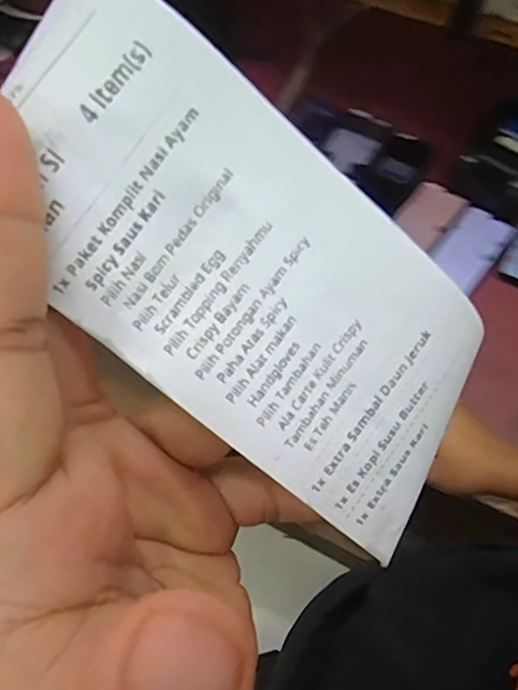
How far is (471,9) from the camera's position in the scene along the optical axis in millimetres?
975

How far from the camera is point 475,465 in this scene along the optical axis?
49.6cm

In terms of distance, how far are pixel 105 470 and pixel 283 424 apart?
3.5cm

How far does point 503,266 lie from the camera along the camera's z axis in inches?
31.23

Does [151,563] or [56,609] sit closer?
[56,609]

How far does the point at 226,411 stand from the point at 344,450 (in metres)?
0.027

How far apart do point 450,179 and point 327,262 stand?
82.2 cm

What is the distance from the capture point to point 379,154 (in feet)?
2.937

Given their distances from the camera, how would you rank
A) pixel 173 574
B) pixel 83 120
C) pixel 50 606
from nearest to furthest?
pixel 50 606, pixel 83 120, pixel 173 574

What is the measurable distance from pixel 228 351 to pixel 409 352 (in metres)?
0.039

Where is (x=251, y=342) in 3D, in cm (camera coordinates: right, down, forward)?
(-0.1, 0.0, 10.5)

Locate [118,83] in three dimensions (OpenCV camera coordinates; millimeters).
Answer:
(-25, -47, 101)

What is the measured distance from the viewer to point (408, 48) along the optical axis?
1.082 meters

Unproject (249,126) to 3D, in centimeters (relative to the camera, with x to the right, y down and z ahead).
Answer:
(-0.2, -4.0, 10.5)

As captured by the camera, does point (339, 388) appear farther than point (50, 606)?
Yes

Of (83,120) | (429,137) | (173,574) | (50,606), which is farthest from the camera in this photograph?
(429,137)

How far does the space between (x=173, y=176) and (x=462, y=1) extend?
1.078 metres

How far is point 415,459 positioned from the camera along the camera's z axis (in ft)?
0.400

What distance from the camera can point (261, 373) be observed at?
10.6 centimetres

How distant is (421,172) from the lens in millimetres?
865

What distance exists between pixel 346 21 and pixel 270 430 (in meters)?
1.176

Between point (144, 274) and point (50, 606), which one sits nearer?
point (50, 606)

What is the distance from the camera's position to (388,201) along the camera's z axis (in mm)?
862
